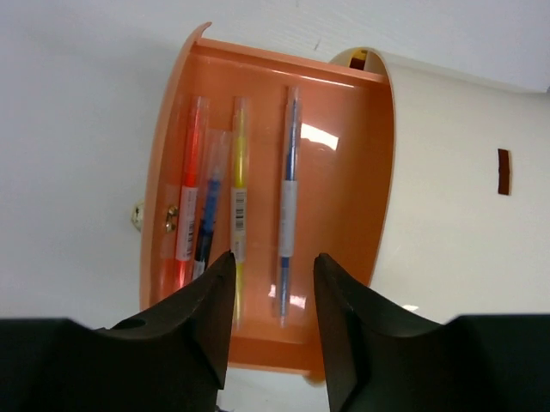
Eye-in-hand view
Give me the depth of the spot at pixel <89, 107>. [centimetres]
Answer: 35
Is it the spot at pixel <395, 181> or the spot at pixel <359, 100> that's closer to the camera?
Answer: spot at pixel <395, 181>
Next, the distance between the spot at pixel <465, 186> and the spot at pixel <359, 100>. [centimetres]
Answer: 8
14 centimeters: is the spot at pixel <274, 209> farther than that from the camera? Return a boolean.
Answer: true
What is the depth value of the spot at pixel <520, 107>? [centimetres]
Answer: 18
How far does the camera sit from the spot at pixel <58, 188>? [centimetres]
Answer: 37
